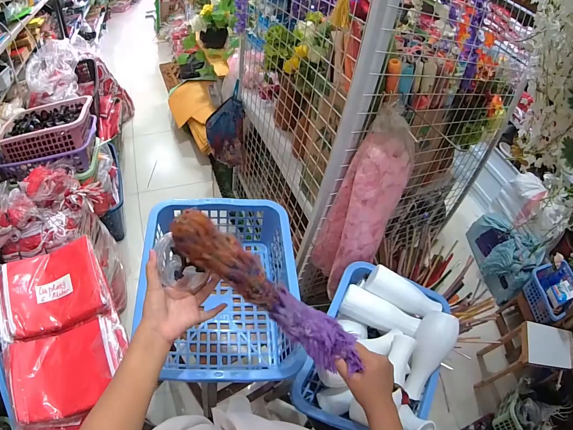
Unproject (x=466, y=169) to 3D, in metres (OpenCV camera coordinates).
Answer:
(0.727, -0.163, 1.182)

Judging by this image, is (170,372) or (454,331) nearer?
(170,372)

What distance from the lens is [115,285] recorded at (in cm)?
129.0

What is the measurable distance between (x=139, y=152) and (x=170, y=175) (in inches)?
13.32

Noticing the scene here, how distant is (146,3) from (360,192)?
6.176 meters

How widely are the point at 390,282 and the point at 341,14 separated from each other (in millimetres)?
620

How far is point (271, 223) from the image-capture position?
796 millimetres

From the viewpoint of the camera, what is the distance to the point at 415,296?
0.752m

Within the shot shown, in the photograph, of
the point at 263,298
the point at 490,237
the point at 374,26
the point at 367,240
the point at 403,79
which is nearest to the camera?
the point at 263,298

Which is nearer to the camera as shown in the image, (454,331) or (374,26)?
(374,26)

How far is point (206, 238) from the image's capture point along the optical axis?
0.445m

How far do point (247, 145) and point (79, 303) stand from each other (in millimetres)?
1092

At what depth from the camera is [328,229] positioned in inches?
36.86

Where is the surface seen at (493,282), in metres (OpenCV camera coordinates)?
(1.323, 0.442, 1.778)

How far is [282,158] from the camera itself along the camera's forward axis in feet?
3.922

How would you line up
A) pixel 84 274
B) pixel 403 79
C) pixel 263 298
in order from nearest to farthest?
pixel 263 298, pixel 84 274, pixel 403 79

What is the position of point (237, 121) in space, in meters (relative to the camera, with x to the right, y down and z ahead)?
(-0.229, -0.440, 1.516)

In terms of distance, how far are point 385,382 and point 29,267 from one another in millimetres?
764

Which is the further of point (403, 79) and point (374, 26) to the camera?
point (403, 79)

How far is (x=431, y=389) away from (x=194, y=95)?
2089 mm

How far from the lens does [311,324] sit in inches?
18.57

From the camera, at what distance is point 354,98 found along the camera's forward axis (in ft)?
2.142

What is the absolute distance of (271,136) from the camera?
4.125 ft
